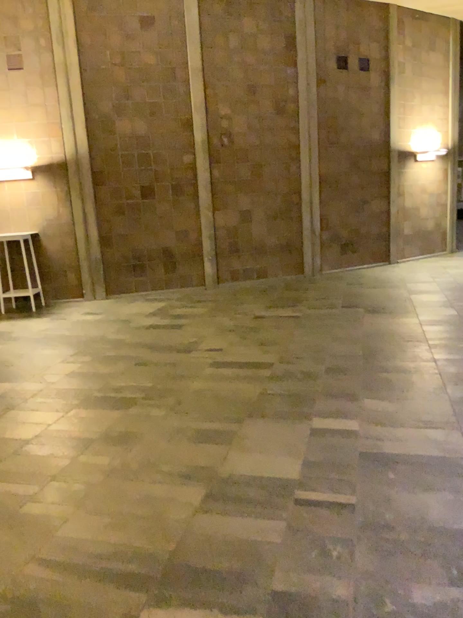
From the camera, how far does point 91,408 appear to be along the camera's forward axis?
390 cm

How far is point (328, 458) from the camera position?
292 centimetres

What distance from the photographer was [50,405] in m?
4.00

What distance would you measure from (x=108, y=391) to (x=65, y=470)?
1315 millimetres

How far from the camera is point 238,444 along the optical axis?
3.16m

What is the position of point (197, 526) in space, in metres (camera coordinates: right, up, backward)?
(-0.15, -1.04, -2.38)

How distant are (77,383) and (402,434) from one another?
2737mm

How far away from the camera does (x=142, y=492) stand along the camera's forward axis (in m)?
2.68

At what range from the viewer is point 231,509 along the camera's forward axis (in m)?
2.49

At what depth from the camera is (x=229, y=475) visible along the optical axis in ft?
9.19

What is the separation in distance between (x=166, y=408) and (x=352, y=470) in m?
1.55

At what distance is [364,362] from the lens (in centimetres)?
453

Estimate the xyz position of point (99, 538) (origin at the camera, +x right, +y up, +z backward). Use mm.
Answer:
(-597, -1070, -2328)

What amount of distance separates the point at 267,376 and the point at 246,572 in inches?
93.6

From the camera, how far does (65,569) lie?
214cm

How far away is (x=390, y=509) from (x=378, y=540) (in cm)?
25

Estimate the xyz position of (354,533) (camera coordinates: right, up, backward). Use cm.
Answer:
(55, -102, -226)
